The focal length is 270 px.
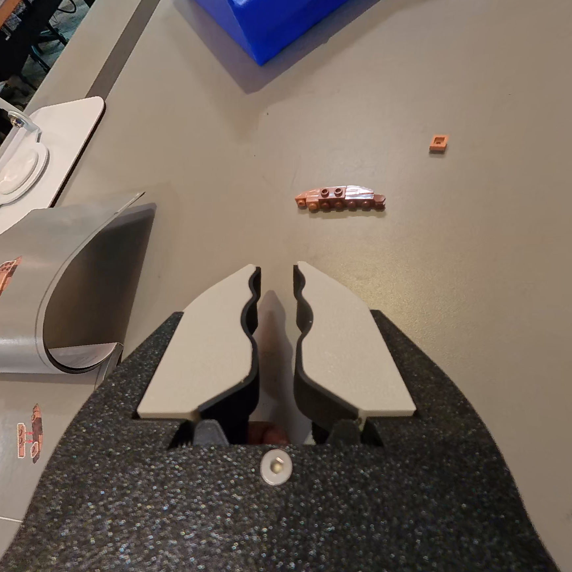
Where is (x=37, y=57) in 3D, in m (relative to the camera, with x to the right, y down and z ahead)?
(-2.420, -2.227, 2.497)

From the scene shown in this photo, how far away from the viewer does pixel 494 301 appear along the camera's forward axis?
126mm

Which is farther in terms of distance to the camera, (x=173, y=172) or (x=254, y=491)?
(x=173, y=172)

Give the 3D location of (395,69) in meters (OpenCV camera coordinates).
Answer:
(0.077, -0.153, 0.189)

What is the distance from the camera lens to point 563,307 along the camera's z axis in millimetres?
117

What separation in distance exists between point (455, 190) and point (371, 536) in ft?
0.53

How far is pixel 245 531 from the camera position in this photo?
0.04 meters

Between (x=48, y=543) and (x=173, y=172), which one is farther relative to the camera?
(x=173, y=172)

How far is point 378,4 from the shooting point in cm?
21.8

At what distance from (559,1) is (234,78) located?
0.23 meters

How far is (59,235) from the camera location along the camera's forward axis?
0.18m

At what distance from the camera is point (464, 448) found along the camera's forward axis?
0.06 metres

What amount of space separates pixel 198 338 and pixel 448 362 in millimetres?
110

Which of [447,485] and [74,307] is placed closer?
[447,485]

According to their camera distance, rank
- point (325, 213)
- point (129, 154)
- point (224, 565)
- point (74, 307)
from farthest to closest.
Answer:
point (129, 154) > point (74, 307) > point (325, 213) > point (224, 565)

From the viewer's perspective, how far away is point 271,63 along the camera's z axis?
0.24 meters

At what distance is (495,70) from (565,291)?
14.2 cm

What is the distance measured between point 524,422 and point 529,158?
0.425ft

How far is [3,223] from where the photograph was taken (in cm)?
28.3

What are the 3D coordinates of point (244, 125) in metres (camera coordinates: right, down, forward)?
(-0.035, -0.135, 0.220)

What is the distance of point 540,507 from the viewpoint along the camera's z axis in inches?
3.93

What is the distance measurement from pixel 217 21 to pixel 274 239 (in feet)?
0.91

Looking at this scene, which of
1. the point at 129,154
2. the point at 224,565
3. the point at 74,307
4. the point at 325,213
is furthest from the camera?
the point at 129,154
